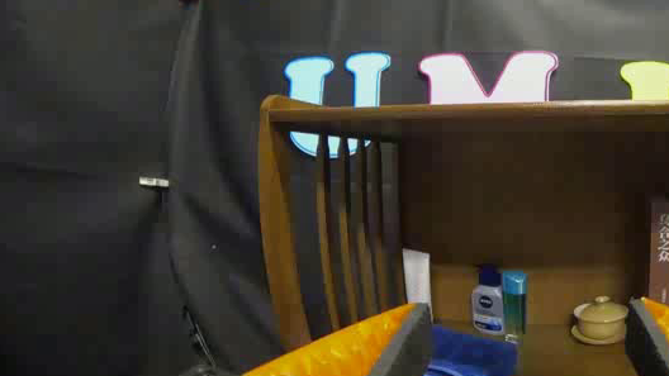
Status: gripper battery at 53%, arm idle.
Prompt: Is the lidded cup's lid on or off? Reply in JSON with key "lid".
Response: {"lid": "on"}

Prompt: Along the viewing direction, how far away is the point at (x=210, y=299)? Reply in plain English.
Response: 1370 mm.

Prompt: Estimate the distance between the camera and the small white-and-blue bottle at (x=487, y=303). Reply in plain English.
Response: Somewhere near 596 mm.

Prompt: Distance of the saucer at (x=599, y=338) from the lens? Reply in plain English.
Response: Roughly 473 mm from the viewpoint.

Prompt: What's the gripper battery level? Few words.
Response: 53%

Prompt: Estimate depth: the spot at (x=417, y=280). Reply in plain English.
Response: It's about 627 mm away.

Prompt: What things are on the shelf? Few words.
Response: Two bottles, white tube, blue cloth, lidded cup on saucer, book

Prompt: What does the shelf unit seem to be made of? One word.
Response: Wood

